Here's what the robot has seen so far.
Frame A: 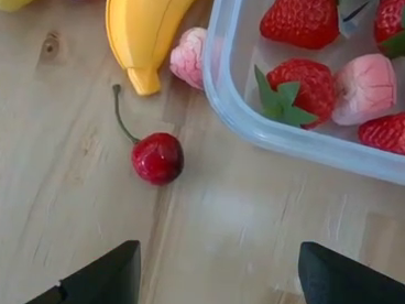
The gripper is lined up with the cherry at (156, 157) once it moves 24mm to the left and 17mm up.
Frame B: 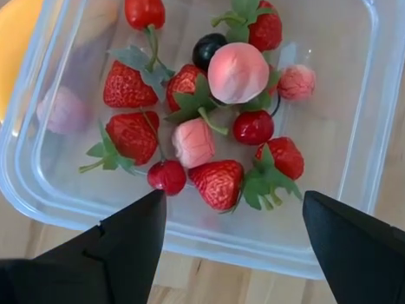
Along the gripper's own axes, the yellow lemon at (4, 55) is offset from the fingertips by 115mm to the left, 54mm up and 53mm forward.
